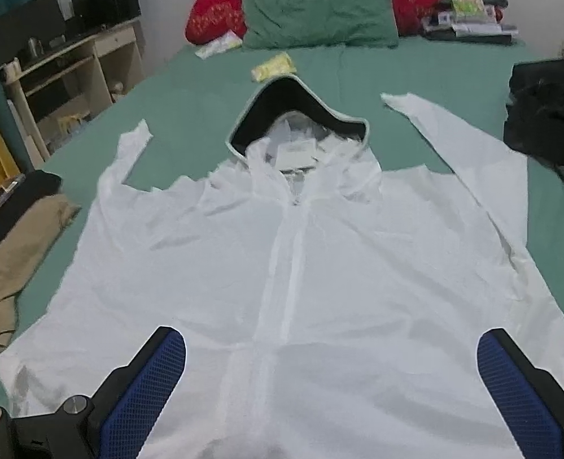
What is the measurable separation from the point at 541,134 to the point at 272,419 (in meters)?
0.525

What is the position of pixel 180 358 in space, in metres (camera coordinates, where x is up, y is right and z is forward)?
(-0.042, -0.035, 0.108)

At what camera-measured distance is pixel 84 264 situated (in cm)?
41.0

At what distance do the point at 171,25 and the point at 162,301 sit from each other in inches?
77.66

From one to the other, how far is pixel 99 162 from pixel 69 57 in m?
1.343

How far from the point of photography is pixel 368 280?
31.7cm

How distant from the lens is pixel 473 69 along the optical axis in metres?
0.752

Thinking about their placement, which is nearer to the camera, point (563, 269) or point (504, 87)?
point (563, 269)

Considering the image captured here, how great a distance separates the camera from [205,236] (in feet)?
1.341

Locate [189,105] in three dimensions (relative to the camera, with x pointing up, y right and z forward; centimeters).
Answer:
(30.5, -23.9, 81.4)

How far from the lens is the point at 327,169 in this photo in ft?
1.508

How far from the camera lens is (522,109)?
47.4cm

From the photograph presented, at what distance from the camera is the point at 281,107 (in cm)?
56.4

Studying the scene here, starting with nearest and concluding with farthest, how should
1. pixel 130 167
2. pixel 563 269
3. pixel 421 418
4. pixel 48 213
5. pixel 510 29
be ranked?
1. pixel 421 418
2. pixel 563 269
3. pixel 48 213
4. pixel 130 167
5. pixel 510 29

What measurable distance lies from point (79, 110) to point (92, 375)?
6.318 feet

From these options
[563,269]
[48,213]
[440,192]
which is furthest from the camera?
[48,213]

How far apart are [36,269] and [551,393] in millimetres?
590

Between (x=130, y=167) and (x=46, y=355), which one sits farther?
(x=130, y=167)

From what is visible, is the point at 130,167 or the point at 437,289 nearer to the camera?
the point at 437,289

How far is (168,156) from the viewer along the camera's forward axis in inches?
24.28

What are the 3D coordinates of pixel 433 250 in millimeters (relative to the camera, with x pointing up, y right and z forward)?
(-21, 150, 323)

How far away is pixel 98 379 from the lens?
0.895 feet

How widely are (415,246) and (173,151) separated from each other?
481 mm
